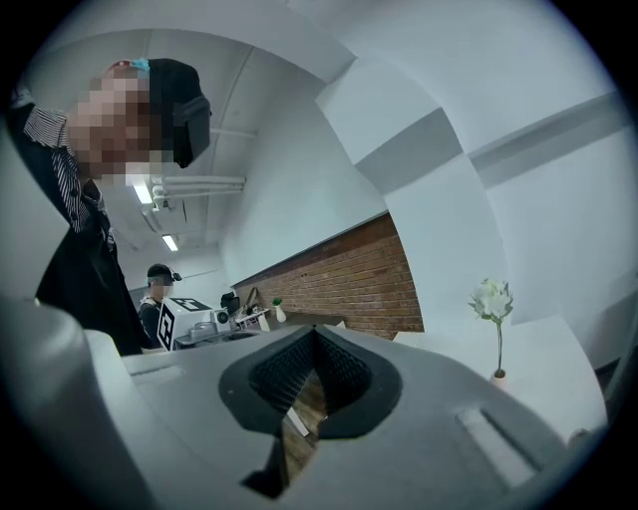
What distance is the brick wall near (349, 275) from the camera at? Measure in millimeters.
=> 1058 mm
Report the depth value at the spot at (233, 141). Measure in millimeters.
=> 1333 mm
does the camera sit more than 840 mm from the spot at (438, 318)
Write 1 for yes and 0 for no.
=> 0
